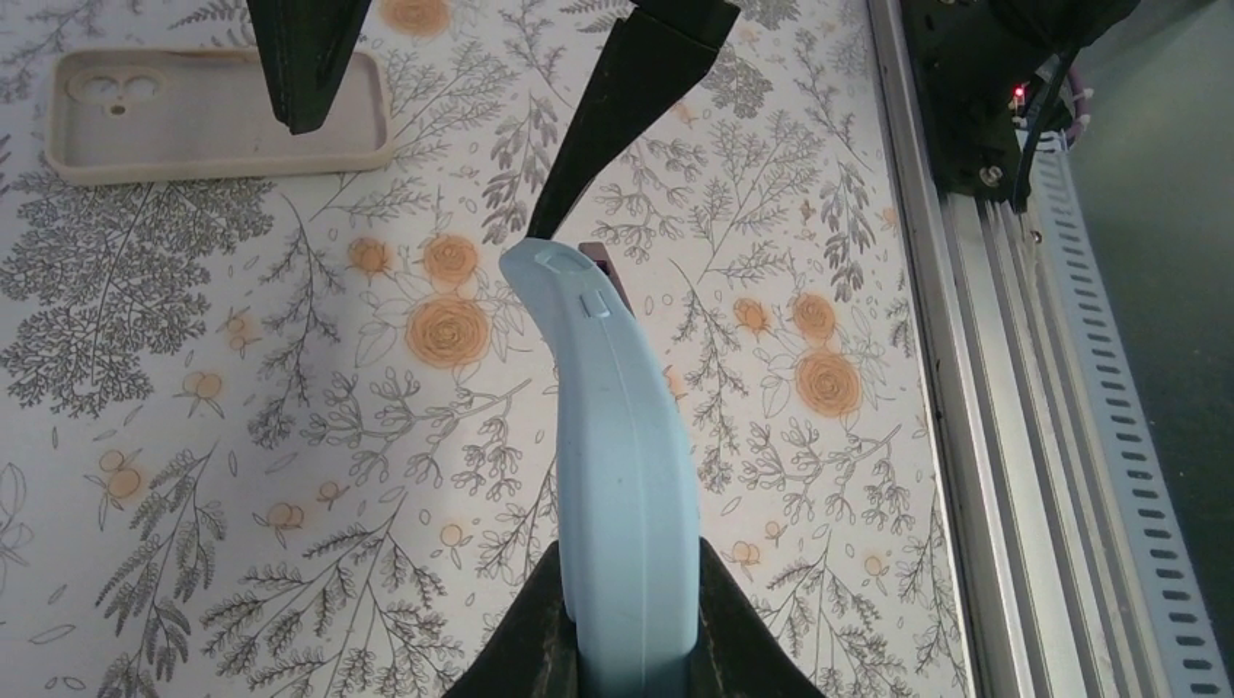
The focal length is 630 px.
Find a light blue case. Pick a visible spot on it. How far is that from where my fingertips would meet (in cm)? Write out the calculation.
Where the fingertips would meet: pixel (631, 575), depth: about 9.5 cm
Light blue case: pixel (627, 483), depth: about 6.8 cm
Forward = object depth - fingertip depth = 6.8 - 9.5 = -2.7 cm
Right of the fingertips: about -0.1 cm
Down from the fingertips: about -2.0 cm
Distance = sqrt(forward^2 + right^2 + down^2) = sqrt((-2.7)^2 + (-0.1)^2 + (-2.0)^2) = 3.4 cm
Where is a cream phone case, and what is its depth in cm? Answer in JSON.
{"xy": [160, 115], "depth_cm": 31.3}
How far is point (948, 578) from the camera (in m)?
0.316
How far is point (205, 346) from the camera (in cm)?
27.7
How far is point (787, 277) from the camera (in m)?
0.368
